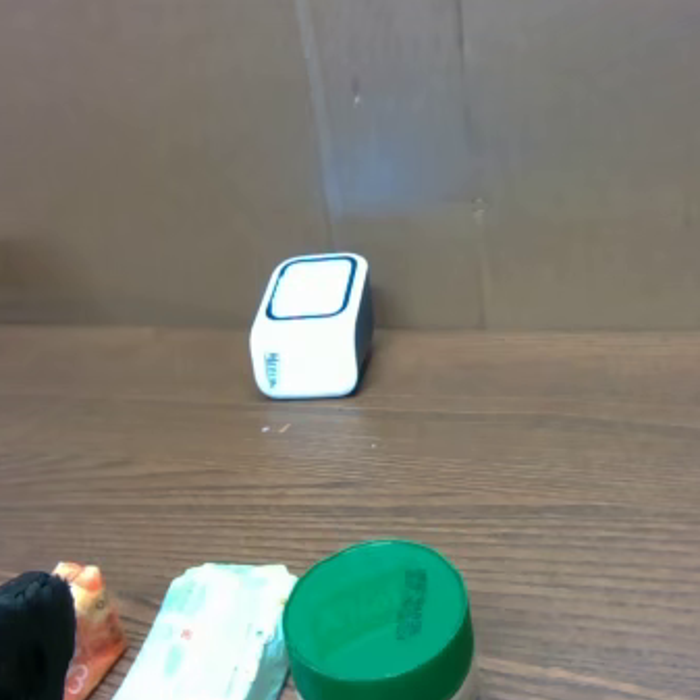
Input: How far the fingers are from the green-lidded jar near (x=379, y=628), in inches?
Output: Approx. 5.6 in.
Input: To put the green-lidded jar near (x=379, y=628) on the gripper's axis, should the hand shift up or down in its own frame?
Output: Down.
